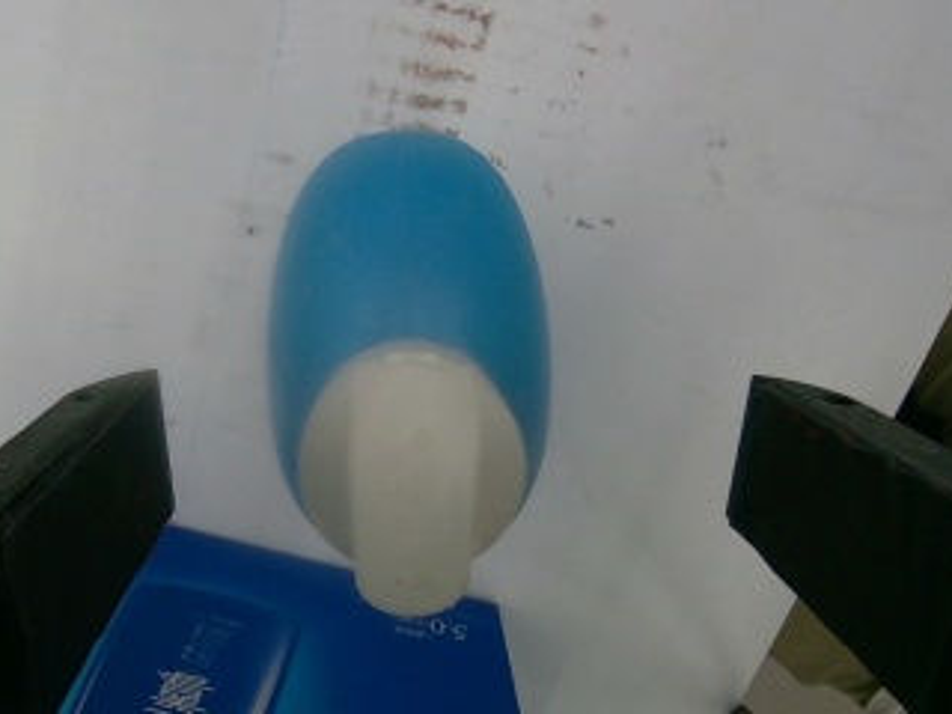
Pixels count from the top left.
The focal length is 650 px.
The white cap — how wide is it in reality, in centimetres?
I'd put it at 3.1 centimetres.
how far away is the white cap from the camera in this shot
Use centimetres.
8.6 centimetres or so.
For this image, determine the depth of the bottle. Use centimetres.
10.4 centimetres or so.
How distant is the white cap at pixel (412, 441) from the bottle at pixel (409, 304), in centimetres?
Roughly 2.7 centimetres in a straight line.
